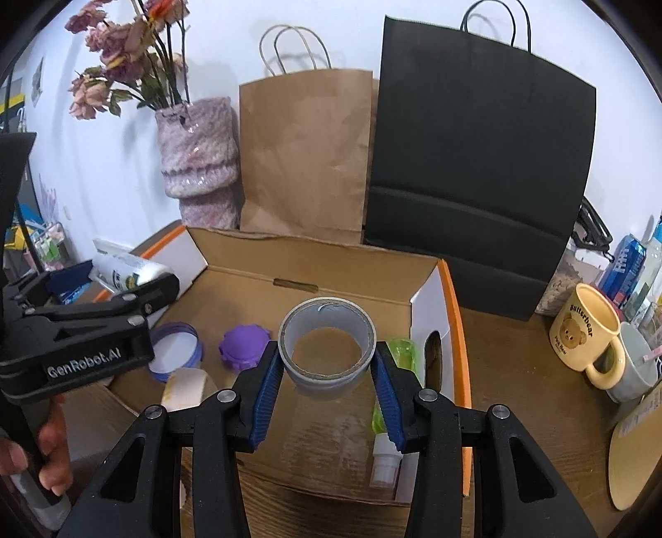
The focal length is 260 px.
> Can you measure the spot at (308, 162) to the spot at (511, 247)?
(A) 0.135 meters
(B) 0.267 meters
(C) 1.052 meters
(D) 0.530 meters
B
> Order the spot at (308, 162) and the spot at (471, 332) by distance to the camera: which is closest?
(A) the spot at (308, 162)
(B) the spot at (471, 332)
B
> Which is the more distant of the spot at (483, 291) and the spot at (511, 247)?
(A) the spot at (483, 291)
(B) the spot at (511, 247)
A
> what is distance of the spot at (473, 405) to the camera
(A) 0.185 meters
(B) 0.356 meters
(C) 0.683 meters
A
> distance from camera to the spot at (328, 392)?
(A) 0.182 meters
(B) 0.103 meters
B
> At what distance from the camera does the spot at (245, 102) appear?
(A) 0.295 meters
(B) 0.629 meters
A
